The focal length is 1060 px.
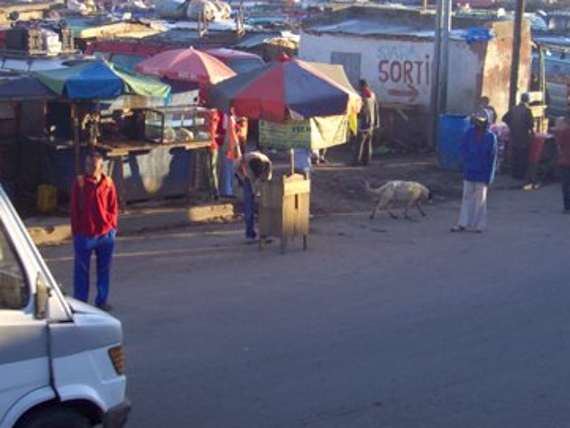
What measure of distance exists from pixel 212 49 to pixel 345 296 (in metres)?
13.2

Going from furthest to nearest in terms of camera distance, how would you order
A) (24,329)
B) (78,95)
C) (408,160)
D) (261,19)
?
(261,19) → (408,160) → (78,95) → (24,329)

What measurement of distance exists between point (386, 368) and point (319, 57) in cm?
1697

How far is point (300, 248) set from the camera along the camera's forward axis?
1389cm

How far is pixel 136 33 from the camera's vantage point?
2969 centimetres

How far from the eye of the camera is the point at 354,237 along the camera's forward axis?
48.0 feet

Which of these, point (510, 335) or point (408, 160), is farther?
point (408, 160)

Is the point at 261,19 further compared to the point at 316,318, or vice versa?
the point at 261,19

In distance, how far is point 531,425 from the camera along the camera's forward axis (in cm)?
773

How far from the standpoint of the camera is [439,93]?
2245cm

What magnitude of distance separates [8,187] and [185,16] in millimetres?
22461

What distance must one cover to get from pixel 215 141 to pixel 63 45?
347 inches

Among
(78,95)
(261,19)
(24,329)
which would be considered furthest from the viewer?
(261,19)

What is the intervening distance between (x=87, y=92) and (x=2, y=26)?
18.2 metres

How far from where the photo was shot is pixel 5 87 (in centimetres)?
1403

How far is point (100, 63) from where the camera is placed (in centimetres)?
1483

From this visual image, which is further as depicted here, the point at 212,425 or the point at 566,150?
the point at 566,150

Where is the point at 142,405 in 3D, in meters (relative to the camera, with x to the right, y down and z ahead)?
(-1.07, 1.43, 7.97)

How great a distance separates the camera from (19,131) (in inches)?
595

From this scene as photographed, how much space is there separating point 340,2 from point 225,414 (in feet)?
160

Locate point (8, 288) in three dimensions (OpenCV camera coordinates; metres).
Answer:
(-1.59, 0.43, 6.08)

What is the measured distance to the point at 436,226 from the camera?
1566 centimetres

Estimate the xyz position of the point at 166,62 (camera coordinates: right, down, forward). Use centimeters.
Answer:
(-191, -245, 1696)
